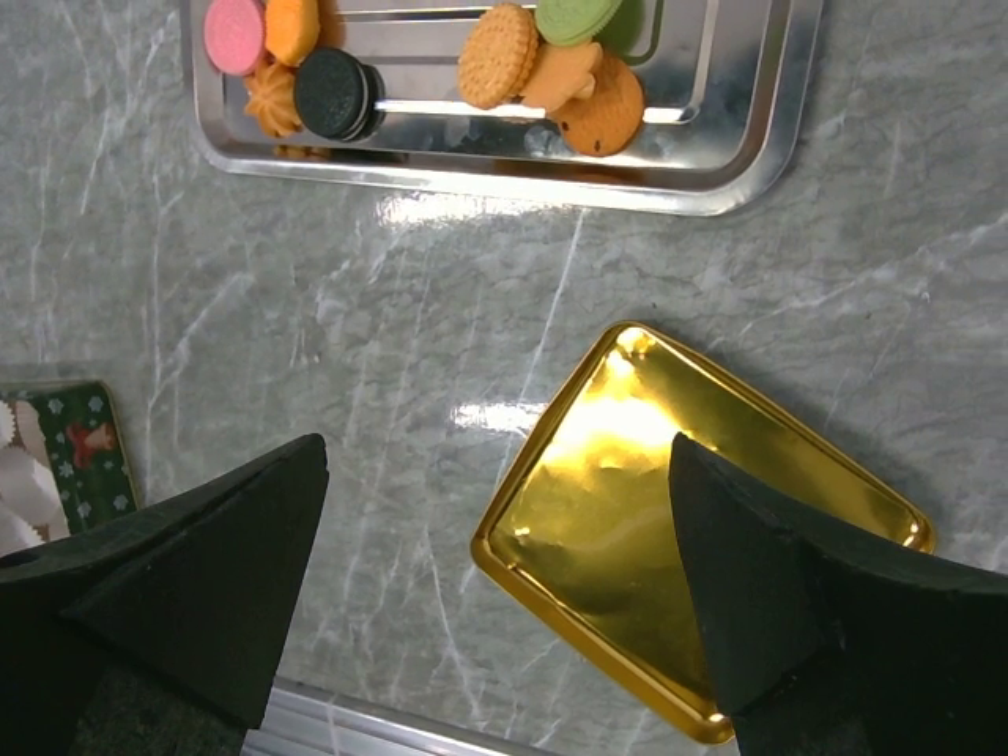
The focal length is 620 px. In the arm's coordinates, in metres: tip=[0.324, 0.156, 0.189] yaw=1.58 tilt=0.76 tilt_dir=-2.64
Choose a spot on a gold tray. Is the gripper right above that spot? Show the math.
Gold tray: at (575, 534)
Going straight down, the gripper lands at: (654, 341)
Gap right in the picture ≈ -0.039 m
Gap up in the picture ≈ -0.113 m
Picture right, in the arm's axes = (cos(yaw), sin(yaw)) = (cos(1.58), sin(1.58)) = (-0.009, 1.000)
Picture up, in the arm's axes = (-sin(yaw), cos(yaw)) = (-1.000, -0.009)
Move = gap right · picture right + gap up · picture up = -0.039 · (-0.009, 1.000) + (-0.113) · (-1.000, -0.009) = (0.113, -0.038) m
Goal = tip + move = (0.324, 0.156) + (0.113, -0.038) = (0.437, 0.118) m
Distance to move = √(0.113² + (-0.038)²) = 0.119 m
Lined up (within 0.02 m)? 0.119 ≥ 0.02, so no
